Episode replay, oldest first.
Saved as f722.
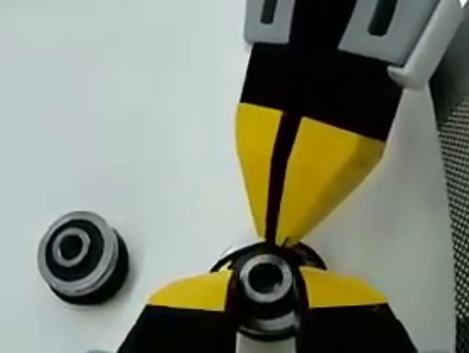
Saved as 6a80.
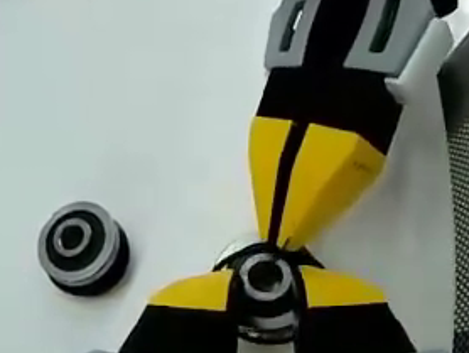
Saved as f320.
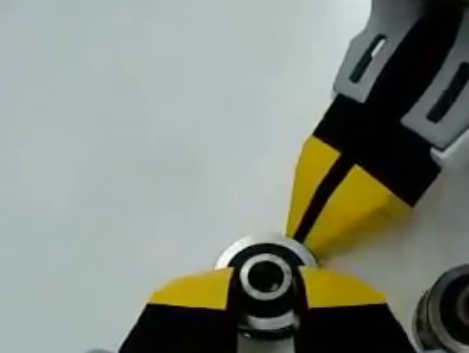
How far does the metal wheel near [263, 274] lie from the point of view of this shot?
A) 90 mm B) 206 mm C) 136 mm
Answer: C
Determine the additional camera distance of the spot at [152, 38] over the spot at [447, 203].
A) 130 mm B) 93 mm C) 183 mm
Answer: A
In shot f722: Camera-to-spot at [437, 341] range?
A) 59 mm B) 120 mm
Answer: B
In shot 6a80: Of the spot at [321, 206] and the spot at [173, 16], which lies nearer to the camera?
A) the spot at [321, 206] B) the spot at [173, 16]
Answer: A
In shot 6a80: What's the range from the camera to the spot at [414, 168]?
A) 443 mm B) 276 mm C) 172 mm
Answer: C
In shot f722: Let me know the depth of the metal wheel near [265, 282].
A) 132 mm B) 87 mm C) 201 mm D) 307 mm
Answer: A
